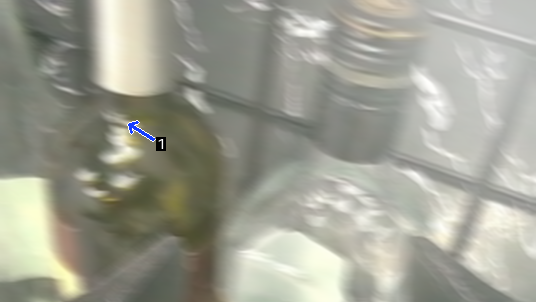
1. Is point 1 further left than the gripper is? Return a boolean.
true
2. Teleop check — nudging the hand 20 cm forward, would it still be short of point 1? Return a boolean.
false
